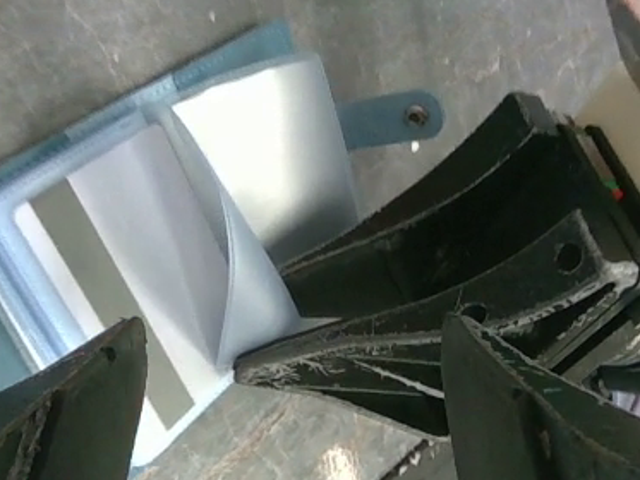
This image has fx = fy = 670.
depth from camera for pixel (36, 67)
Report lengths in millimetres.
About 189 millimetres.
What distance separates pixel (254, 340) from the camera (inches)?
About 8.7 inches.
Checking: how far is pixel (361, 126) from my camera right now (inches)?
About 11.4 inches.
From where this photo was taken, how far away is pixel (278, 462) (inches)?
About 10.6 inches.
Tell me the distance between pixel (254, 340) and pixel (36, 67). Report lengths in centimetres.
About 10.6 centimetres.
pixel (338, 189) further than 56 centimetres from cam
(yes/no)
No.
